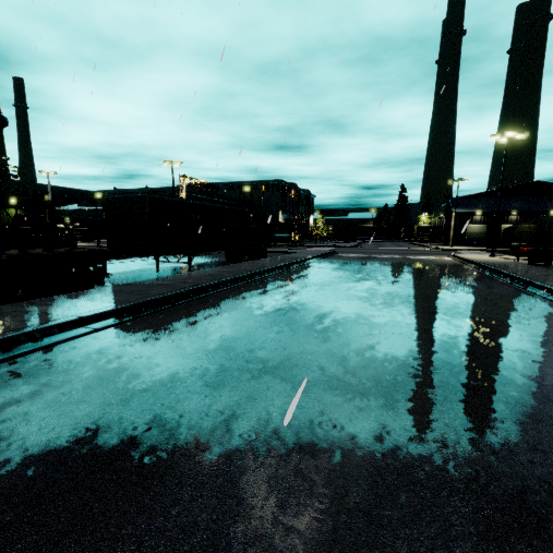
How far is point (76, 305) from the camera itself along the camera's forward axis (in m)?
8.34

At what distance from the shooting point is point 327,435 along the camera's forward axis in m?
3.64

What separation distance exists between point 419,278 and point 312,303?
900 cm

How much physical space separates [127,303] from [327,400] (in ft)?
20.3

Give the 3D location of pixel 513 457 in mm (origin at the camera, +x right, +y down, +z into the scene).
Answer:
(2261, 1750, 3427)

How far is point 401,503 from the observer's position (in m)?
2.75

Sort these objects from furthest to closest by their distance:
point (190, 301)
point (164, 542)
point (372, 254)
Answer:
point (372, 254) → point (190, 301) → point (164, 542)

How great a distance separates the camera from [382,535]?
7.98ft

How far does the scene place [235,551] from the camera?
7.27 ft

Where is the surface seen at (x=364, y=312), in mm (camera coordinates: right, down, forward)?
(2380, 1013, 9663)

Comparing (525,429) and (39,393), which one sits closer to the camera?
(525,429)

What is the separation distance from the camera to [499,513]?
271 centimetres

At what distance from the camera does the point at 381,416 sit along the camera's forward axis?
4101mm

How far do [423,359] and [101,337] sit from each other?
605 cm

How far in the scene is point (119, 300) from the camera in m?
9.15

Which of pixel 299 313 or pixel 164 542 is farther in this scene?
pixel 299 313

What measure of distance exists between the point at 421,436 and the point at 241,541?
2262 millimetres

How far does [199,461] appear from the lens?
310cm

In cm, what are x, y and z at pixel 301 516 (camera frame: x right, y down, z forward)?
(19, 181, 255)

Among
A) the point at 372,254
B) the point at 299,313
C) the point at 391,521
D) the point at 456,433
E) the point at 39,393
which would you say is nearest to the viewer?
the point at 391,521

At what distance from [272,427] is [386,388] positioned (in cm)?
191

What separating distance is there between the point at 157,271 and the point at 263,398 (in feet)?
55.7
